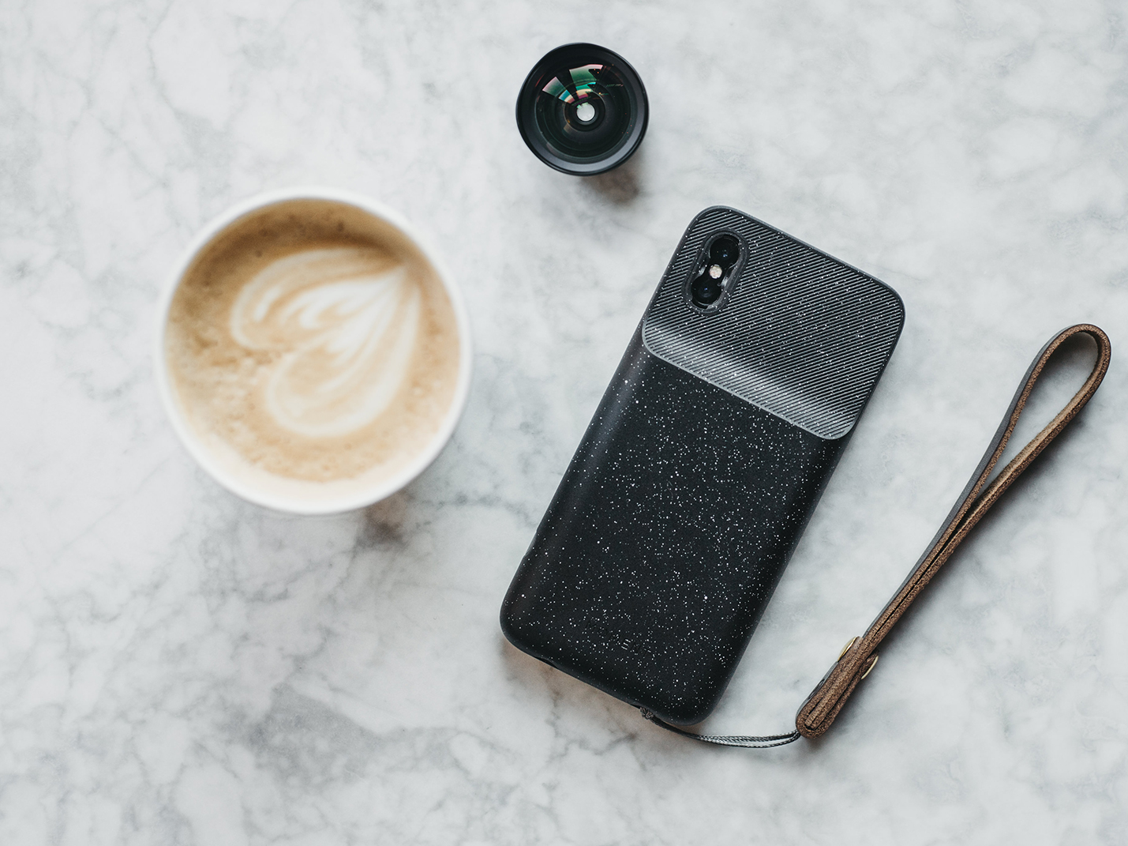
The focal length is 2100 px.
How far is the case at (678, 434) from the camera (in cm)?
66.2
